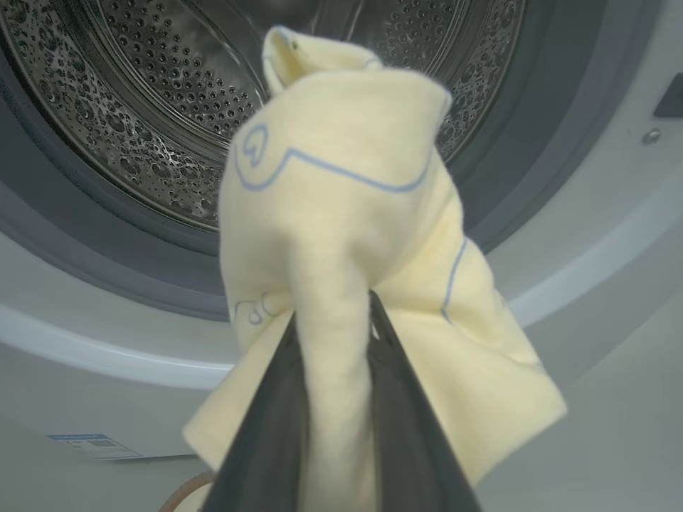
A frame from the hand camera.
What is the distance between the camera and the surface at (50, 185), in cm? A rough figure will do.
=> Roughly 18 cm from the viewpoint.
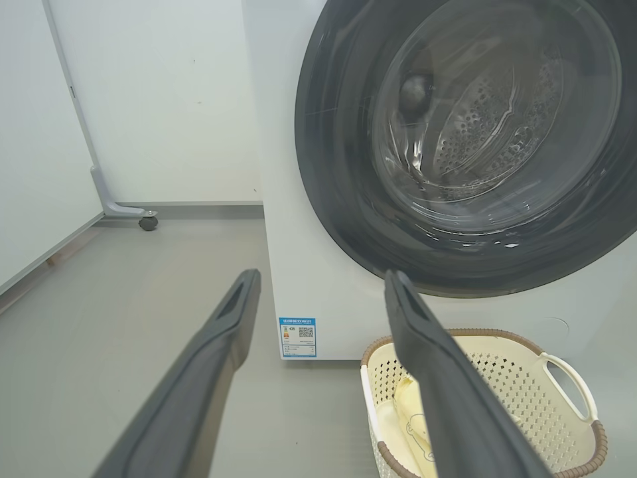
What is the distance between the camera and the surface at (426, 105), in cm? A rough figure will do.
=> Roughly 42 cm from the viewpoint.
